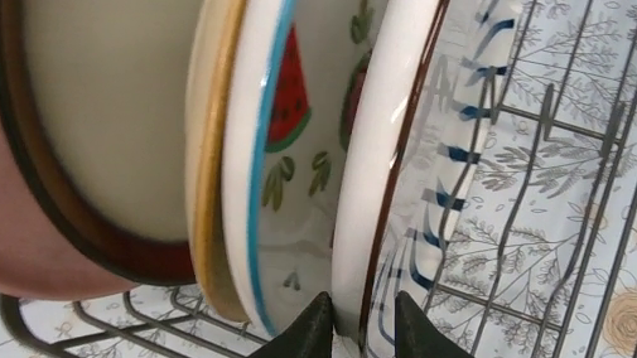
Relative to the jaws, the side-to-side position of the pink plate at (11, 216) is 0.109 meters left.
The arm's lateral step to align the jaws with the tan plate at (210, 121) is 0.034 meters left.
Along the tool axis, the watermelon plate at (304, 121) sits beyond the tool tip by 0.051 meters.
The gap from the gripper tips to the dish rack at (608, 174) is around 0.222 meters.
